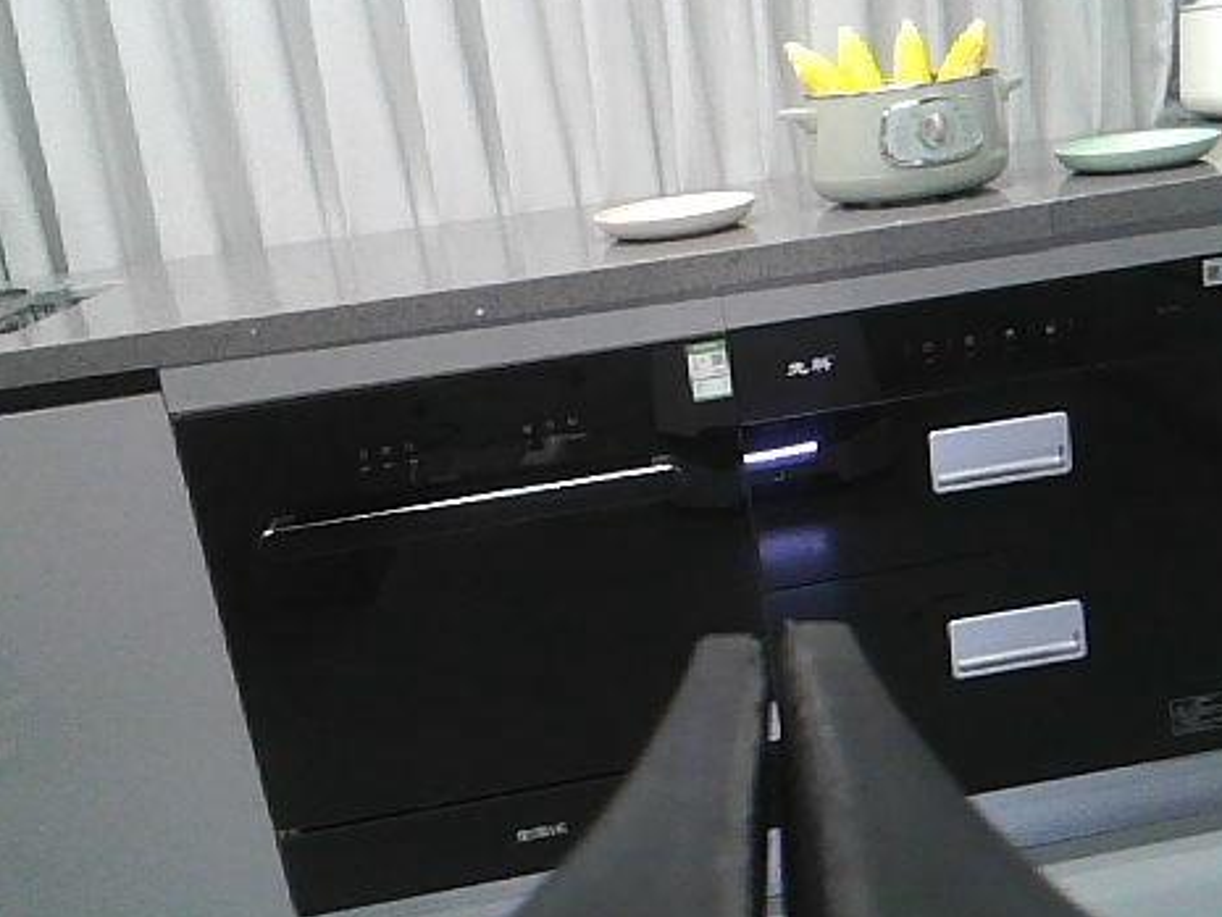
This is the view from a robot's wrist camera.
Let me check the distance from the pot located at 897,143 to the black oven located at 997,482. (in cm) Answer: 41
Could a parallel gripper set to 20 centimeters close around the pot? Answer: yes
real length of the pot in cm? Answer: 23
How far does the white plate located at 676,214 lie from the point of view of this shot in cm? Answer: 163
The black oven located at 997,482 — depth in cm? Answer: 152
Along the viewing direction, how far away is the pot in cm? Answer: 149
